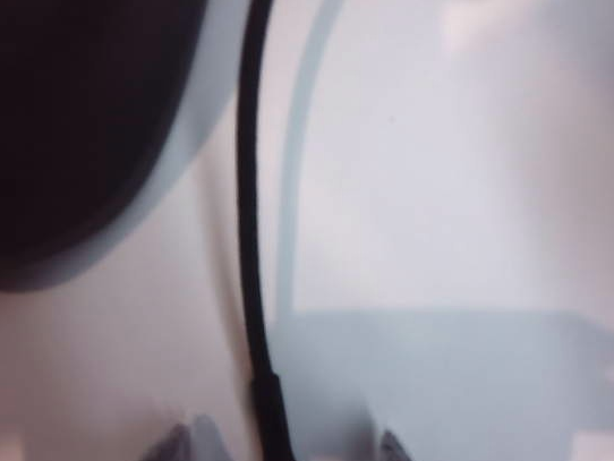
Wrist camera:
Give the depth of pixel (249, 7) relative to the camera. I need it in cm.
10.8 cm
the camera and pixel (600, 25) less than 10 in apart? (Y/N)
Y
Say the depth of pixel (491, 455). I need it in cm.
11.1 cm
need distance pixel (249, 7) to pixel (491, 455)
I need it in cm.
10.9 cm
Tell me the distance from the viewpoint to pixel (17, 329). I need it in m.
0.111 m
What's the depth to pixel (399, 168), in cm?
10.8 cm
